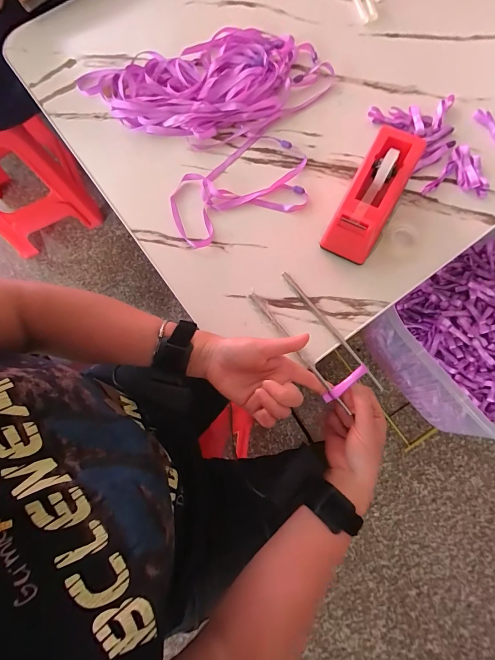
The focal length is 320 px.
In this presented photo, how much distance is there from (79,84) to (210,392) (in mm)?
570

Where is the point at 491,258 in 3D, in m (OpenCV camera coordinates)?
(0.535, -0.156, 0.702)

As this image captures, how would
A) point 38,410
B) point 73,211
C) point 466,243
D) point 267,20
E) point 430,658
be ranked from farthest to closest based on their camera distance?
point 73,211, point 430,658, point 267,20, point 466,243, point 38,410

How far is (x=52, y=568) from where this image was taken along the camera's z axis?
0.184 m

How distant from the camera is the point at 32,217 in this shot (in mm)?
1166

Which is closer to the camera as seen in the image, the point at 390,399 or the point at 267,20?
the point at 267,20

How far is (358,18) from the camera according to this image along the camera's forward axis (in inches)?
21.25

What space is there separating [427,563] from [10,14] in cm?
162.9

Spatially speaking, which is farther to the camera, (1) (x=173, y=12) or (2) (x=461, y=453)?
(2) (x=461, y=453)

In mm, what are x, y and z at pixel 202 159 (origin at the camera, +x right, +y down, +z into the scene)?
(-67, -255, 479)

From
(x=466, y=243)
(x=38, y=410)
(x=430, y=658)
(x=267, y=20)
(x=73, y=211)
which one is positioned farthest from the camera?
(x=73, y=211)

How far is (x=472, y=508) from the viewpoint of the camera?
969 mm

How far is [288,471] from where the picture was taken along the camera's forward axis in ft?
1.238

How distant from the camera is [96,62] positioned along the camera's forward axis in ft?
1.833

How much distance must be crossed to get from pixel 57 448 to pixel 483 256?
845mm

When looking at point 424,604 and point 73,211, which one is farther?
point 73,211

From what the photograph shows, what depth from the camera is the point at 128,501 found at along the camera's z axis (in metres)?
0.221

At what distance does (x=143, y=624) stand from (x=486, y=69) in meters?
0.779

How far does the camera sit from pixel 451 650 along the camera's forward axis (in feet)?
2.878

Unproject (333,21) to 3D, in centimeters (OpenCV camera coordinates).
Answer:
(14.8, -52.8, 54.9)

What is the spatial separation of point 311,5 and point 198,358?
663mm

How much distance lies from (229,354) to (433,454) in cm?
97.2

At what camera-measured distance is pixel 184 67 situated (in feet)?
1.701
